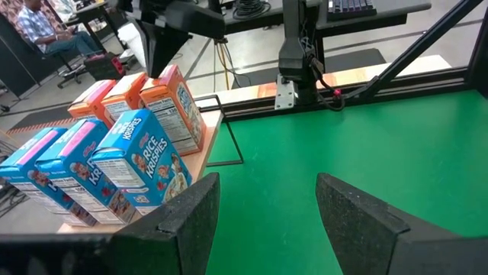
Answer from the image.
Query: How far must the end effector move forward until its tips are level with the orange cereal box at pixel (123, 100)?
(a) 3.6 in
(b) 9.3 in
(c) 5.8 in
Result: (b) 9.3 in
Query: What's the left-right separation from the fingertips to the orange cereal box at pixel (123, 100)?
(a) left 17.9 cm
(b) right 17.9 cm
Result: (a) left 17.9 cm
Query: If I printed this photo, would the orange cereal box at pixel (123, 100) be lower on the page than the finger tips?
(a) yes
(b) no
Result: (b) no
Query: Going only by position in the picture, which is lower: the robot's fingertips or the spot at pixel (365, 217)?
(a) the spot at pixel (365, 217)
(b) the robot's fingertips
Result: (a) the spot at pixel (365, 217)
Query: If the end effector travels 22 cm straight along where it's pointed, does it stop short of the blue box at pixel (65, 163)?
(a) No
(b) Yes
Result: (a) No
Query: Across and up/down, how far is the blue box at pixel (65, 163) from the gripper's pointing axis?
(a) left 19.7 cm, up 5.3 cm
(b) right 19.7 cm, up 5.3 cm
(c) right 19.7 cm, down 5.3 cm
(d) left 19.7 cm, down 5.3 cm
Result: (d) left 19.7 cm, down 5.3 cm
